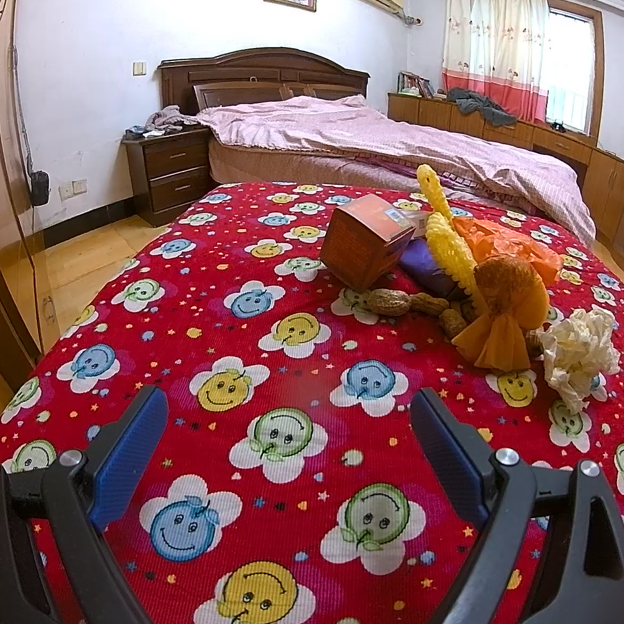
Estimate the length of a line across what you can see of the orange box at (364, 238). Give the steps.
Actual size ~ 6.5 cm
Edge pixels: (340, 279), (386, 201)
Size in pixels = sqrt((386 - 340)**2 + (279 - 201)**2) = 91 px
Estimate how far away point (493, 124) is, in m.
2.407
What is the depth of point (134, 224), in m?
1.785
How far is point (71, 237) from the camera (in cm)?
168.4
